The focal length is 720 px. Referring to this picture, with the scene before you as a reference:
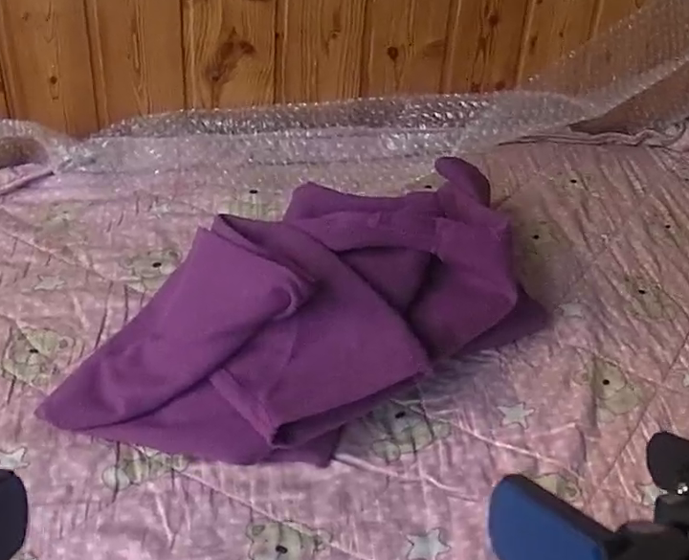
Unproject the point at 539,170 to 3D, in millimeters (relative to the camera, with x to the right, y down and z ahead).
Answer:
(218, -122, 771)

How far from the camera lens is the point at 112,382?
1.521 feet

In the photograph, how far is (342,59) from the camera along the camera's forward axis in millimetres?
716

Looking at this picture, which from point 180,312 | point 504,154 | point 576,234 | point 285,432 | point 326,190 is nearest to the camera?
point 285,432

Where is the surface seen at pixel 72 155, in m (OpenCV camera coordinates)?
(-0.261, -0.123, 0.651)

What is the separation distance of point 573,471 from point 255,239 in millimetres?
276

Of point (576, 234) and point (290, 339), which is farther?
point (576, 234)

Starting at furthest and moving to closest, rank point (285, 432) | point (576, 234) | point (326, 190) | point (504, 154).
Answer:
point (504, 154)
point (576, 234)
point (326, 190)
point (285, 432)

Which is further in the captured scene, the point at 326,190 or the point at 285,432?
the point at 326,190

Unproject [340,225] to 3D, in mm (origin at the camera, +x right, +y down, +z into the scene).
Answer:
(-3, -37, 491)

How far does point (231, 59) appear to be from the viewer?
68.4cm

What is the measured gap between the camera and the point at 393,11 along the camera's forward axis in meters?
0.695

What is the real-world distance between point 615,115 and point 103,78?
1.953 feet

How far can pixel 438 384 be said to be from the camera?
0.518 m

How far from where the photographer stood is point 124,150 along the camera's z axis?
0.672 metres

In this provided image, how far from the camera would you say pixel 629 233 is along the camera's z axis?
0.698 meters

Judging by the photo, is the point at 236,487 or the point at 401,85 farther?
the point at 401,85

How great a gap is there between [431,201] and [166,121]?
30.1 centimetres

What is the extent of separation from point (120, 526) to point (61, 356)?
15.8 centimetres

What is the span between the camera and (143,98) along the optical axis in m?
0.685

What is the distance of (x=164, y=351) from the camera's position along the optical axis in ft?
1.531

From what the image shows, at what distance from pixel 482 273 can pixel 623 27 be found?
381mm

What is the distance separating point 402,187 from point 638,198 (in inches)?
11.03
